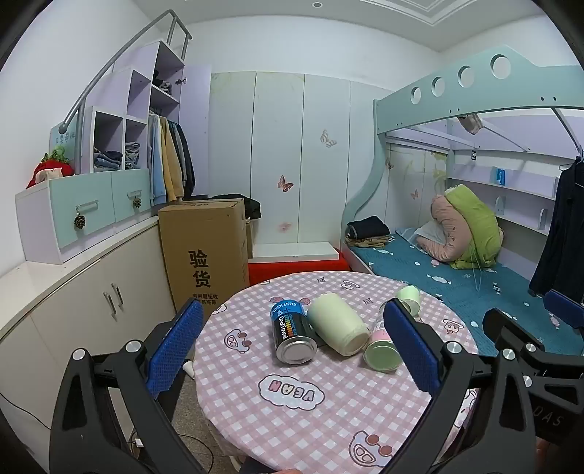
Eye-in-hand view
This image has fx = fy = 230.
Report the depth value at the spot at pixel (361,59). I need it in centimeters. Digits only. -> 151.0
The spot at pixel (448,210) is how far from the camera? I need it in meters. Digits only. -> 1.399
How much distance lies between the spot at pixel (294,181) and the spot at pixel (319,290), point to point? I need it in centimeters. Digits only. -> 136.2
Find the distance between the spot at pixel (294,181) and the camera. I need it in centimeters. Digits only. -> 179.9
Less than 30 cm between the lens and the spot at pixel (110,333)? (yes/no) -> no
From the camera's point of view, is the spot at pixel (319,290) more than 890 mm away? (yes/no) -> no
